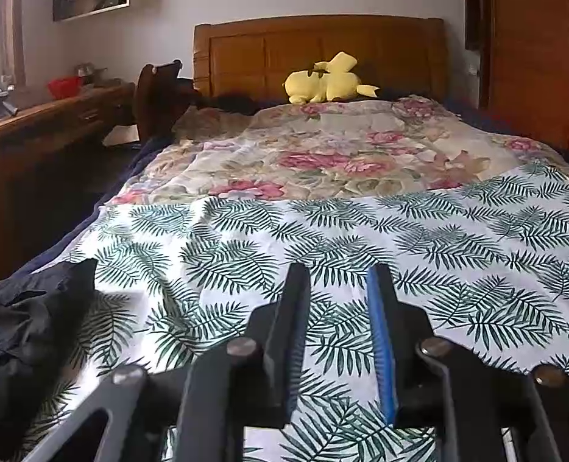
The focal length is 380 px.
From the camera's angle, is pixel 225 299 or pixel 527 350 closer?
pixel 527 350

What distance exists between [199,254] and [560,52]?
1386 millimetres

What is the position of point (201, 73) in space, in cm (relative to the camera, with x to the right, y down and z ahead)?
(-49.8, -88.2, 197.9)

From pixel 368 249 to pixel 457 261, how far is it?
0.547ft

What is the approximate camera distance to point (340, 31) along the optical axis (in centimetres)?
187.1

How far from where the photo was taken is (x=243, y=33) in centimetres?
190.6

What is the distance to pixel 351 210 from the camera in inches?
33.37

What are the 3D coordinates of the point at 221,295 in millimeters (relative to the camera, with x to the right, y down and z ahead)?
(-103, 106, 598)

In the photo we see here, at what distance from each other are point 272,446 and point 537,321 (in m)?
0.400

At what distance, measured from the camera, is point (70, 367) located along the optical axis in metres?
0.428

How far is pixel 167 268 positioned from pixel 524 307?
609 millimetres

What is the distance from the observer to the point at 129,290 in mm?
613

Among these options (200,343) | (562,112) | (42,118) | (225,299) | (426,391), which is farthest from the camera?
(42,118)

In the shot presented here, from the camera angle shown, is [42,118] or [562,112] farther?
[42,118]

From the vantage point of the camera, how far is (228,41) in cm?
192.2

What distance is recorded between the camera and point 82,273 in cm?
55.1

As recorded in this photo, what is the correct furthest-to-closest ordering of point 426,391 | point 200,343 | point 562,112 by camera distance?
point 562,112 → point 200,343 → point 426,391

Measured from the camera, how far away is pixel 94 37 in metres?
1.960

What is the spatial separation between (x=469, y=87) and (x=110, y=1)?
2.270 metres

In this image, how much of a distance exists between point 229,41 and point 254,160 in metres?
1.079

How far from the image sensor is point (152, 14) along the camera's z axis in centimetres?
190.9

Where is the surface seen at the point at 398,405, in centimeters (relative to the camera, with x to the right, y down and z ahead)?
(2.2, 3.8, 7.0)

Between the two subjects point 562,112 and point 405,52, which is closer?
point 562,112
